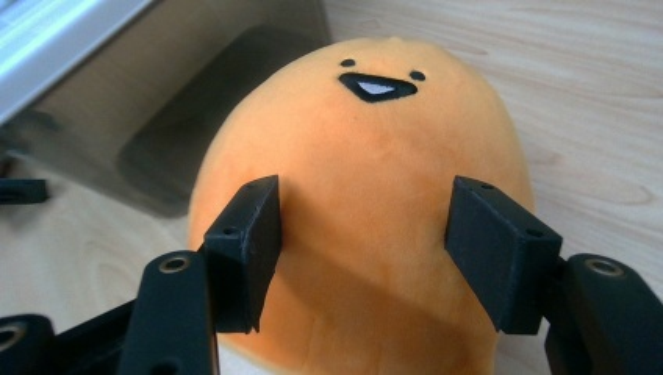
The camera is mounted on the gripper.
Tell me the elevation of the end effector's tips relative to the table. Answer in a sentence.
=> The tool tip's height over the table is 8.0 centimetres.
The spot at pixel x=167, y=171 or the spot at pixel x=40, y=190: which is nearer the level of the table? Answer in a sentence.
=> Of the spot at pixel x=167, y=171 and the spot at pixel x=40, y=190, the spot at pixel x=40, y=190 is lower.
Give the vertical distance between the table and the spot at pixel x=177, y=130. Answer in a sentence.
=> Measured up from the table, the spot at pixel x=177, y=130 is at 5.7 centimetres.
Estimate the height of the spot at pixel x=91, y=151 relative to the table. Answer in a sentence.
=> Measured up from the table, the spot at pixel x=91, y=151 is at 8.1 centimetres.
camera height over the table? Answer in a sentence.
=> The camera is 17.8 centimetres above the table.
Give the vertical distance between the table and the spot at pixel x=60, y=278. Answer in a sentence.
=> Relative to the table, the height of the spot at pixel x=60, y=278 is 0.0 centimetres.
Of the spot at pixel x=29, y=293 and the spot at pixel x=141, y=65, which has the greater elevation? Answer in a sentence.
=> Of the spot at pixel x=29, y=293 and the spot at pixel x=141, y=65, the spot at pixel x=141, y=65 is higher.
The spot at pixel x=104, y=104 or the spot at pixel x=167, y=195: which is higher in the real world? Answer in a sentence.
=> The one that's higher is the spot at pixel x=104, y=104.
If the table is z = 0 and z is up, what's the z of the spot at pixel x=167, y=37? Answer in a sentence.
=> Measured up from the table, the spot at pixel x=167, y=37 is at 10.2 centimetres.
